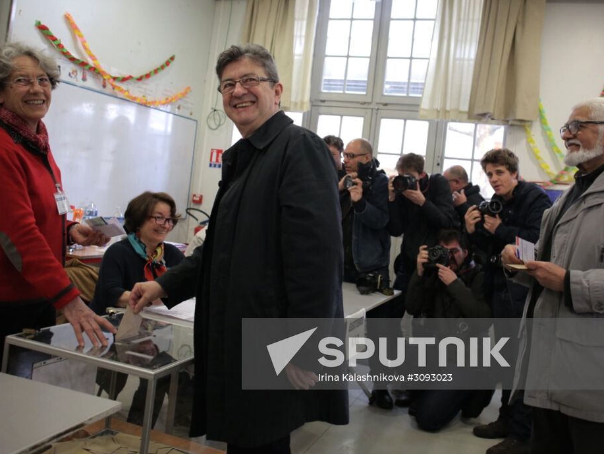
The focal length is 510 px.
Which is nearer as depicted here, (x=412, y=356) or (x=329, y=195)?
(x=329, y=195)

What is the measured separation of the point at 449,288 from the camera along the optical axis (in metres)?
2.67

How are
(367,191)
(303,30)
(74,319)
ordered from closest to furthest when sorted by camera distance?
1. (74,319)
2. (367,191)
3. (303,30)

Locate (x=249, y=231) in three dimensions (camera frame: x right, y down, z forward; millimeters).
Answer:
(-113, 9, 1126)

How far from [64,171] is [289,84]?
212cm

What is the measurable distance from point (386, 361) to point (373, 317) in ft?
1.22

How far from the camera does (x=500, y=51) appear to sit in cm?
414

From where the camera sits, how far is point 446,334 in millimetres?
2784

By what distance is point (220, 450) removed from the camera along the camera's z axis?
1.50 metres

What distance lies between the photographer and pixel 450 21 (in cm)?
434

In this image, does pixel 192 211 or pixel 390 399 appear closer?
pixel 390 399

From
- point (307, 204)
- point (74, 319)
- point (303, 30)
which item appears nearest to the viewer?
point (307, 204)

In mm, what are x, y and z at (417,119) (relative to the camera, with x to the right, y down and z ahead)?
(1050, -974, 4643)

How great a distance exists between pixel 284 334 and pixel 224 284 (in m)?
0.17

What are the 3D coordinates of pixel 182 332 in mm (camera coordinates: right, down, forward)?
(-371, 330, 1613)

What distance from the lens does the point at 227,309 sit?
1.13 metres

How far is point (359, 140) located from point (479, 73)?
5.48ft

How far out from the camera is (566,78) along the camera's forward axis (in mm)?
4148

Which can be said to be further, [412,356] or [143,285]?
[412,356]

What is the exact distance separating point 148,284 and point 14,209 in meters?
0.38

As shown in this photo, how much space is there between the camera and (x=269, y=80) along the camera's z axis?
1.27 metres

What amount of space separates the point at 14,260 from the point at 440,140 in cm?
388

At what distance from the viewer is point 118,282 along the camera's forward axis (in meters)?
2.06
